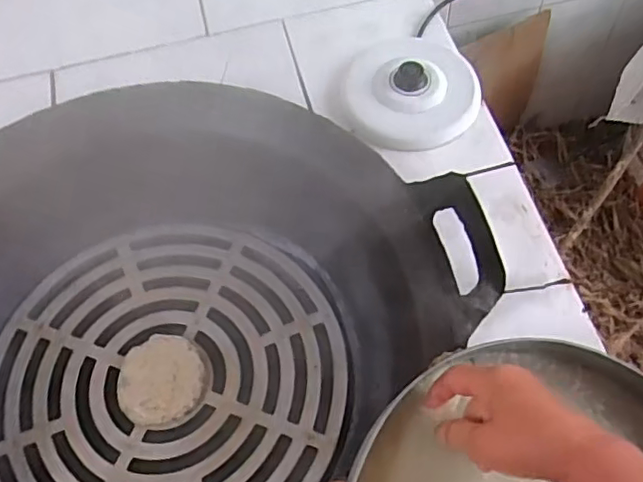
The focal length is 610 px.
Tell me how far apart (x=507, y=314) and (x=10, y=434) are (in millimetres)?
530

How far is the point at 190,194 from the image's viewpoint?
0.767 metres

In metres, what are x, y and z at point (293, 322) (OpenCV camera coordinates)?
(-0.032, 0.093, 0.703)

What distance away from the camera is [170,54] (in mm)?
804

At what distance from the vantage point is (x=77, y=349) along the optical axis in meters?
0.697

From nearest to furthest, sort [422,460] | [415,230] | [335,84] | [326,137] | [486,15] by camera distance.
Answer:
[422,460] → [415,230] → [326,137] → [335,84] → [486,15]

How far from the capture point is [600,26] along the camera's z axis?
4.203ft

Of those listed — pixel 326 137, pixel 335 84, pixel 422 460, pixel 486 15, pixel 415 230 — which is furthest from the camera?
pixel 486 15

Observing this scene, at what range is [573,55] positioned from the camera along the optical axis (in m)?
1.337

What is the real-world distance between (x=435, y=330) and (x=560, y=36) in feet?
3.170

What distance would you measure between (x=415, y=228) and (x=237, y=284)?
0.239 m

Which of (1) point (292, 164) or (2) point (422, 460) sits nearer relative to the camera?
(2) point (422, 460)

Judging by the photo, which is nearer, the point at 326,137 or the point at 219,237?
the point at 326,137

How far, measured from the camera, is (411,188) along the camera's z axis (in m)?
0.615

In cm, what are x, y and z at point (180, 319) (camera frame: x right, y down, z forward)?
(-16.3, 9.1, 71.4)

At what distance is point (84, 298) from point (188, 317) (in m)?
0.128

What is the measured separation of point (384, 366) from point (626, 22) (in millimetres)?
1051

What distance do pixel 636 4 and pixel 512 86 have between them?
0.290 m

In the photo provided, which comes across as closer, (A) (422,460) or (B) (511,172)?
(A) (422,460)

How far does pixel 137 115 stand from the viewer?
28.34 inches

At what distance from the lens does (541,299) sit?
1.912 ft

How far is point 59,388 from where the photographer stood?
2.229ft

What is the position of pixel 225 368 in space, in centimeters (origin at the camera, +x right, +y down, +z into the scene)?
(-10.6, 14.1, 68.3)
